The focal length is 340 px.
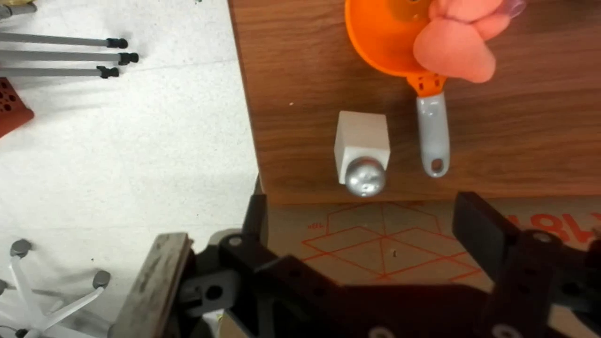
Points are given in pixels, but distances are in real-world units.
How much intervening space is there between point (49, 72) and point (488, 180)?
3.294 feet

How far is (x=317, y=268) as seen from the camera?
11.70 inches

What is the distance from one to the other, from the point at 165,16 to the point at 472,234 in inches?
40.54

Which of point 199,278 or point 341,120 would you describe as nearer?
point 199,278

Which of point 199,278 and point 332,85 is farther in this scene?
point 332,85

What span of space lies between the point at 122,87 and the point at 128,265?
79.4cm

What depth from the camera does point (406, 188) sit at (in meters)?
0.30

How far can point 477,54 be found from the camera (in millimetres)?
195

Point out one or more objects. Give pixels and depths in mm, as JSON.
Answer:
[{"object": "orange pan", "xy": [380, 42], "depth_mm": 230}, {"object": "pink soft toy", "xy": [453, 52], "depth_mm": 196}, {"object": "grey handle", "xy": [433, 126], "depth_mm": 233}]

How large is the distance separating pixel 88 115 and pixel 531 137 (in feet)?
4.08

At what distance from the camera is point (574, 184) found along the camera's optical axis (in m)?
0.28

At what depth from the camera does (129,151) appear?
3.895 ft

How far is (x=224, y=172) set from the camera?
3.906 ft

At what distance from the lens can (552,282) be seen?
0.09 metres

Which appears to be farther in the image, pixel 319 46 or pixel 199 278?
pixel 319 46

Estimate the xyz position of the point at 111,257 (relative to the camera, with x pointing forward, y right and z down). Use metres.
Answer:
(1.456, -0.797, 0.375)

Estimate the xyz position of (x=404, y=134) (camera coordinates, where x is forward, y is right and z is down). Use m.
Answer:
(0.276, 0.084, -0.027)

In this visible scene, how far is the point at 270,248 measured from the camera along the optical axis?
316mm
